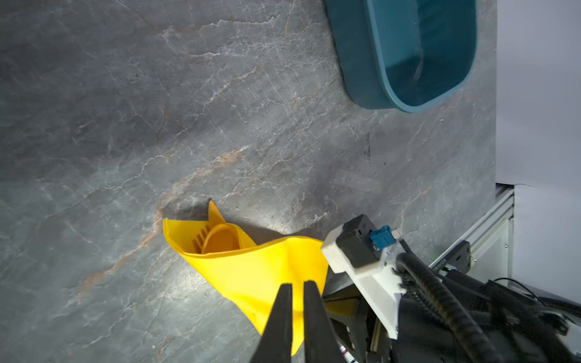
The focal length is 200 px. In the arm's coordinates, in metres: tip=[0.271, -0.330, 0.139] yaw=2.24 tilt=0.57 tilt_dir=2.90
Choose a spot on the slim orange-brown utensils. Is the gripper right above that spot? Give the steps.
Slim orange-brown utensils: at (217, 240)
Spot straight below the gripper: (235, 218)
Offset right in the image ~ -0.018 m
Offset up in the image ~ -0.015 m
Image right, in the arm's axes = (cos(yaw), sin(yaw)) = (cos(2.24), sin(2.24)) = (-0.620, 0.784)
Image up, in the arm's axes = (-sin(yaw), cos(yaw)) = (-0.784, -0.620)
Move = offset right * image right + offset up * image up = -0.018 * (-0.620, 0.784) + (-0.015) * (-0.784, -0.620) = (0.023, -0.005) m
Goal = tip + move = (0.271, -0.330) + (0.023, -0.005) = (0.294, -0.335) m
Length of the move = sqrt(0.023**2 + (-0.005)**2) = 0.024 m
Lined up (within 0.02 m)? 0.024 >= 0.02, so no
